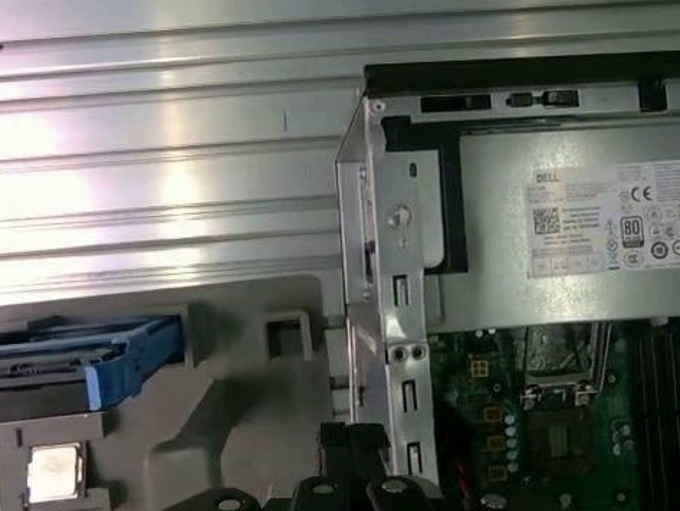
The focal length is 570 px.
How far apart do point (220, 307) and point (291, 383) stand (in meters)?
0.07

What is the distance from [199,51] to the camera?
0.38 metres

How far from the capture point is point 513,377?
1.208ft

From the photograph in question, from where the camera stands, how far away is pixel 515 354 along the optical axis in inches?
14.50

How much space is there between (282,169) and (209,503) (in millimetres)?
290

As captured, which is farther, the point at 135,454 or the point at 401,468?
the point at 135,454

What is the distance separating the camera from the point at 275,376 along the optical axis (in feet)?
1.22

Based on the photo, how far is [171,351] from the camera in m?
0.31

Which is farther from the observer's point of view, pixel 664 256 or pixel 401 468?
pixel 664 256

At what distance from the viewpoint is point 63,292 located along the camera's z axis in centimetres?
36.9

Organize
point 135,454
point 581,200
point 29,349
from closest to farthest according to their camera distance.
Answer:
point 581,200
point 29,349
point 135,454

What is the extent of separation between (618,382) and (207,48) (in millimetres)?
346

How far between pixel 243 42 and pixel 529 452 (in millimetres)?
325

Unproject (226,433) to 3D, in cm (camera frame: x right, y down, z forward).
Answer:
(-6.4, 10.0, 32.2)

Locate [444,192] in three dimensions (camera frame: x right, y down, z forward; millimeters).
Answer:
(39, -23, 212)

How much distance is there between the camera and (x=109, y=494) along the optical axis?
354 millimetres

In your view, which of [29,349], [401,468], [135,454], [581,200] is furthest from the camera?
[135,454]

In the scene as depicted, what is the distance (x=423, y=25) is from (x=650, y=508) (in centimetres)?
34.7

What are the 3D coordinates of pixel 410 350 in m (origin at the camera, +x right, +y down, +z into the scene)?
(0.025, 0.034, 0.210)

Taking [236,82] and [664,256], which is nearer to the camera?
[664,256]

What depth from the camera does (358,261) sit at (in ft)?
1.21

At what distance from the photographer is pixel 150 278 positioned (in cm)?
37.3

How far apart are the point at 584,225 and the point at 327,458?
5.71 inches
